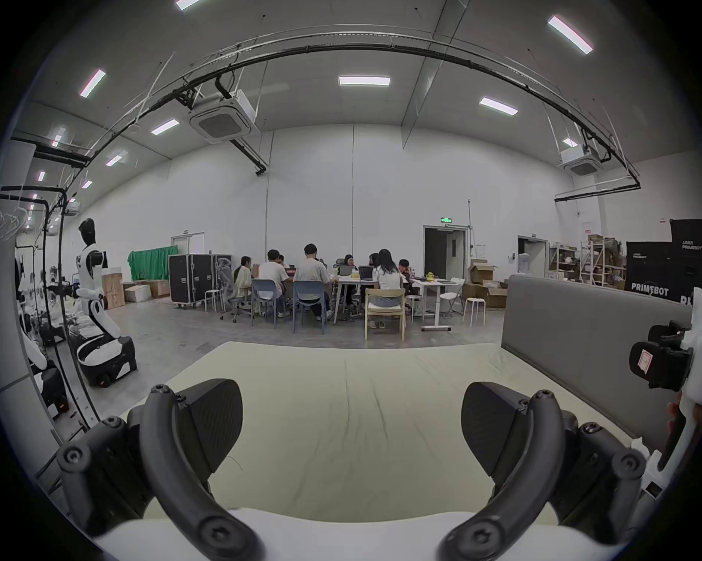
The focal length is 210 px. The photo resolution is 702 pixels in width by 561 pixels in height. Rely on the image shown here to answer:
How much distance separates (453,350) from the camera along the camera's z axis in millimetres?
1274

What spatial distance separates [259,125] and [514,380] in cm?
805.2

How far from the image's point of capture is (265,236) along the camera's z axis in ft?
19.772

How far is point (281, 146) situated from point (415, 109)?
13.750 feet

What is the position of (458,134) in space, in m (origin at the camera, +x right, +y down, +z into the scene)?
(3.663, -5.046, 5.616)

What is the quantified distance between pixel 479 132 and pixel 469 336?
6.835 meters

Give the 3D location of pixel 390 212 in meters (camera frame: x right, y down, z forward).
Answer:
(1.150, -1.992, 5.932)

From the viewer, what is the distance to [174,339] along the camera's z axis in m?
2.421

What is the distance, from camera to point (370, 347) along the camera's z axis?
260.4 cm

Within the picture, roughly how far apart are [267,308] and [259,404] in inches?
138.72

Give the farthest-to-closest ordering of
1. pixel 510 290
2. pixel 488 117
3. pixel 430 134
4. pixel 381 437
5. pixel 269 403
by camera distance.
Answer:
pixel 430 134 → pixel 488 117 → pixel 510 290 → pixel 269 403 → pixel 381 437

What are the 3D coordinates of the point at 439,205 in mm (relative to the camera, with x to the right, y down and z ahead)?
(2690, -2302, 5900)

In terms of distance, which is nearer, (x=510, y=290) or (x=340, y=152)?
(x=510, y=290)

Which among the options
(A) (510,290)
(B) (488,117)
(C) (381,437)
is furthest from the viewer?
(B) (488,117)

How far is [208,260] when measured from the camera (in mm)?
4792

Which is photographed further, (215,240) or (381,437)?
(215,240)

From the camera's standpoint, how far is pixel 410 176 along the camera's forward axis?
581.6 cm

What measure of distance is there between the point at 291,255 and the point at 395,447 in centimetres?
598.5

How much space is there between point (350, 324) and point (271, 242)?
12.664 ft

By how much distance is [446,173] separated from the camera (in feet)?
19.002

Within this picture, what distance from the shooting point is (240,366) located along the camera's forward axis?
105.1 centimetres

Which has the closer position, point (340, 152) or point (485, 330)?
point (485, 330)

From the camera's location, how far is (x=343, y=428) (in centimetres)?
63.8
